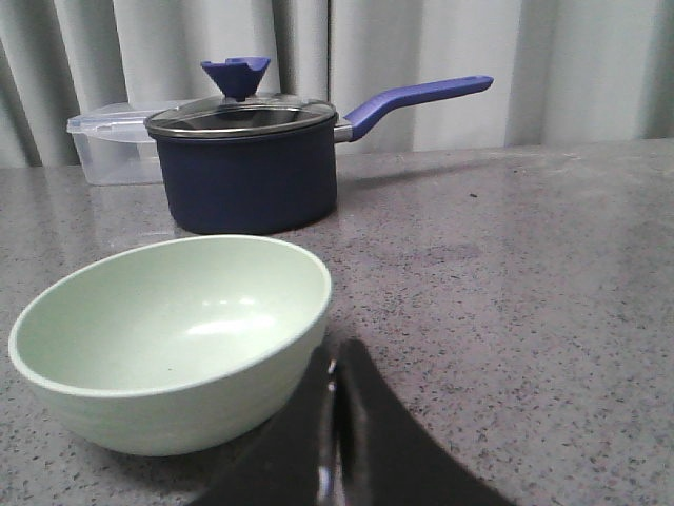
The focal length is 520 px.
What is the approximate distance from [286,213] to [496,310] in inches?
7.80

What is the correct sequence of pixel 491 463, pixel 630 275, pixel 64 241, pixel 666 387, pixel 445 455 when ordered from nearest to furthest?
1. pixel 445 455
2. pixel 491 463
3. pixel 666 387
4. pixel 630 275
5. pixel 64 241

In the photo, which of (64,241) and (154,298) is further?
(64,241)

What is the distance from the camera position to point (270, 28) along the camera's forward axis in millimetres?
646

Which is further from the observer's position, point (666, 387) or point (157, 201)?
point (157, 201)

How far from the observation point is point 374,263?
0.38 m

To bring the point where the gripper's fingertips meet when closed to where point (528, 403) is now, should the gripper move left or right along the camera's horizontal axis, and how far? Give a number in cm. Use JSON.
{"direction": "right", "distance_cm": 8.5}

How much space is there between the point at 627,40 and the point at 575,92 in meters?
0.08

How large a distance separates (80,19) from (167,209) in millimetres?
328

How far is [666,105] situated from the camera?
66.9cm

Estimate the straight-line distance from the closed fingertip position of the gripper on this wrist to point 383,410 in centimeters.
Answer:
3.4

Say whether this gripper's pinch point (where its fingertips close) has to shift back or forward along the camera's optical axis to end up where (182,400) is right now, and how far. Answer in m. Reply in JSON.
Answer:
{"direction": "forward", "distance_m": 0.059}

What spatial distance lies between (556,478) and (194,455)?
0.14m

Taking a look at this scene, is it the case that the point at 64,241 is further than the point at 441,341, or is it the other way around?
the point at 64,241

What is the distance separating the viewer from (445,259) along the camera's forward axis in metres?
0.38

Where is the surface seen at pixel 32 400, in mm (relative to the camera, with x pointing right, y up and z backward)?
(-151, -80, -262)

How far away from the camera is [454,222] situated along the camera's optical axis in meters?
0.44

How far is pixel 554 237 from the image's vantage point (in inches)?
15.87

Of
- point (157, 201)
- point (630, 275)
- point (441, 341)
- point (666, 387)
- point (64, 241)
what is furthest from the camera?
point (157, 201)

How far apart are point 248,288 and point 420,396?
11.4cm

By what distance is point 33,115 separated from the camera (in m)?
0.70

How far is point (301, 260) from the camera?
0.27m

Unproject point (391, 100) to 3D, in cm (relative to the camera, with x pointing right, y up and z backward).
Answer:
(5.5, 13.5, -49.9)

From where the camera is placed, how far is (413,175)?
1.915 feet

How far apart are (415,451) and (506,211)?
1.375 ft

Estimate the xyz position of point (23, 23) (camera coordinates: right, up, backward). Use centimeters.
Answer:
(-39.5, 27.6, -66.5)

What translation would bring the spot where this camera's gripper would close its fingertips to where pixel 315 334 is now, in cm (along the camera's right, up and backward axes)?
(-1.0, -0.6, -9.2)
